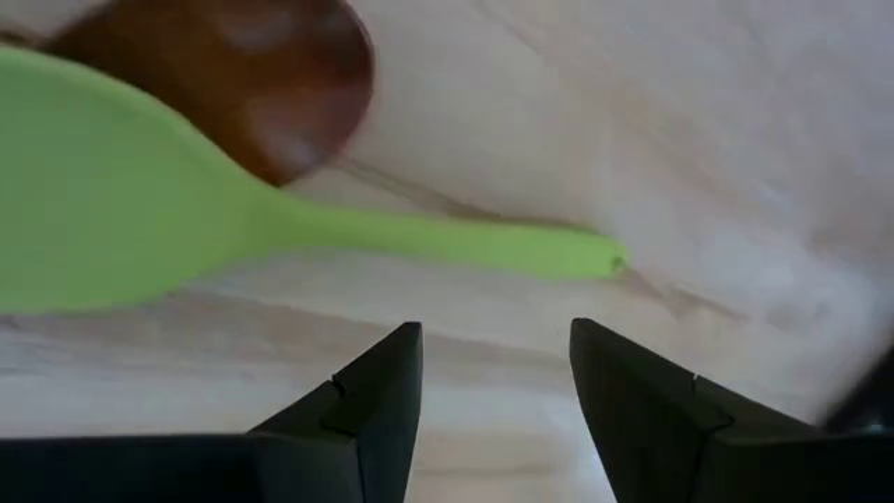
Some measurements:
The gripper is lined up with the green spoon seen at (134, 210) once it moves 2.7 in to the left and 1.4 in up.
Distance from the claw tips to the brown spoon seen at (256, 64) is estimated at 3.1 in.
